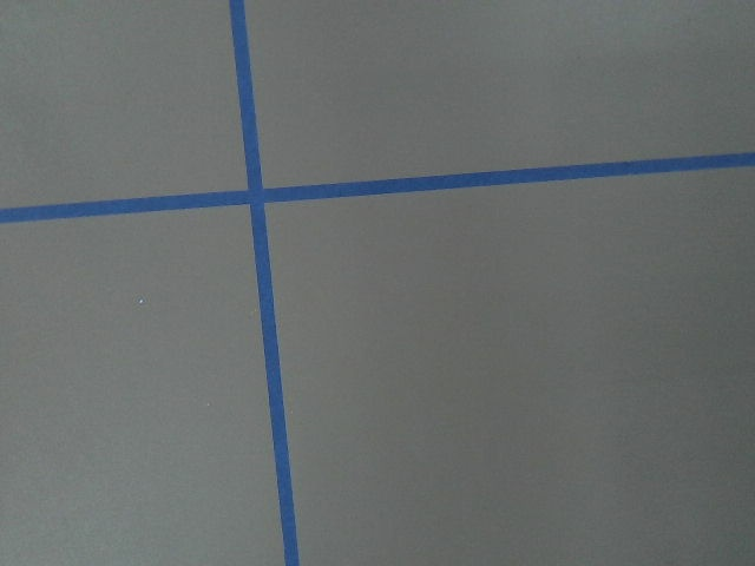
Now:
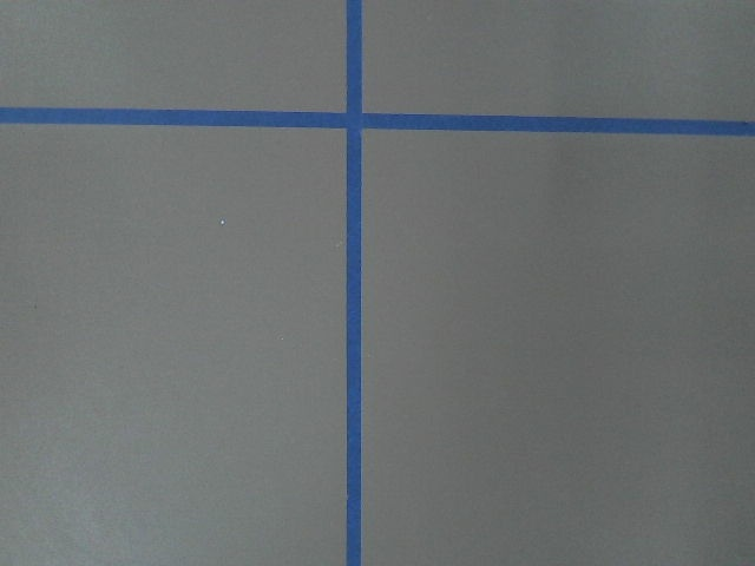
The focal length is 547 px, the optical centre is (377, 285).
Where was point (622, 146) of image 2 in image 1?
[509, 196]
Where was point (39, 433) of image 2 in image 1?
out of view
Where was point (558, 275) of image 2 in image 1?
[462, 320]
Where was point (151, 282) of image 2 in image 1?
[79, 363]
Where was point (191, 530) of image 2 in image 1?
out of view
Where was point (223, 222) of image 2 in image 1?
[142, 301]
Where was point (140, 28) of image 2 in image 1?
[48, 131]
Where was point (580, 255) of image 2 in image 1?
[481, 300]
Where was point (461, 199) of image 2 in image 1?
[364, 259]
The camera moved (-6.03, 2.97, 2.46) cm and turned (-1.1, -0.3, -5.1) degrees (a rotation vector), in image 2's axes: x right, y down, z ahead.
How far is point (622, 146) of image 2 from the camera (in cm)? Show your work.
Same point in image 1: (509, 196)
Lens distortion: small
Without the rotation = (509, 196) rotated by (1.1, 0.3, 5.1) degrees = (520, 197)
Shift in x = 520 - 622 = -102 px
Pixels from centre = 520 - 377 = 143 px
Depth = (focal length · move right - pixels from centre · move ahead) / shift = (547 · (-6.03) - 143 · 2.46) / (-102) = (-3298.41 - 351.78) / (-102) = -3650.19 / (-102) = 35.8 cm
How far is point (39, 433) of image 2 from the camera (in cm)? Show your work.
Same point in image 1: out of view, so can't triangulate
Depth by eye ≈ 35.5 cm
